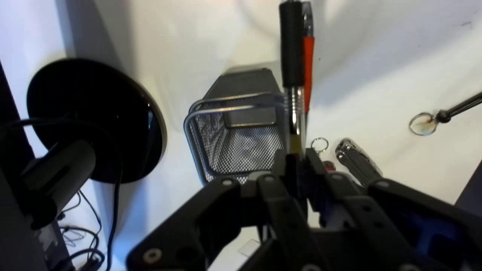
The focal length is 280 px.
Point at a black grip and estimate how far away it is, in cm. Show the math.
Location: (292, 73)
Opposite edges: (281, 44), (303, 43)
Size in pixels = √((303 − 281)² + (44 − 43)²) = 22 px
True size ≈ 1.1 cm
Distance from the camera = focal length × true size / size in pixels = 280 × 1.1 / 22 = 14.0 cm
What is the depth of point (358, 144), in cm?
40.6
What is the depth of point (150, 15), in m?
0.327
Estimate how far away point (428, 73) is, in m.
0.341
